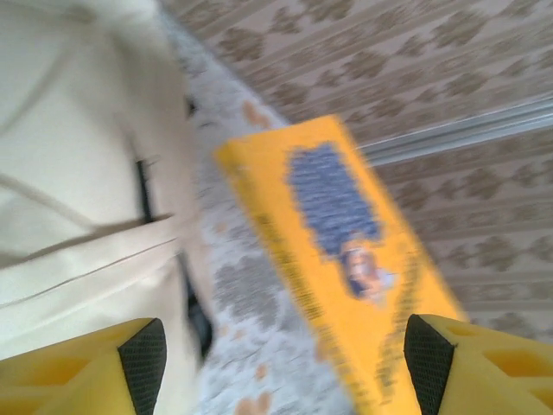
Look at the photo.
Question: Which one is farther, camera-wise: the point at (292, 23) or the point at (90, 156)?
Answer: The point at (292, 23)

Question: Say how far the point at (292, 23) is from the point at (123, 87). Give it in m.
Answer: 0.290 m

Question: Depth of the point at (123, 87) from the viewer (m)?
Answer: 0.247 m

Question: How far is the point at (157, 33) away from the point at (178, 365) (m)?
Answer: 0.269 m

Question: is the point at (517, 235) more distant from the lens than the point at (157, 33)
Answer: Yes

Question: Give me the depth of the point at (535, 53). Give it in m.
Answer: 0.511 m

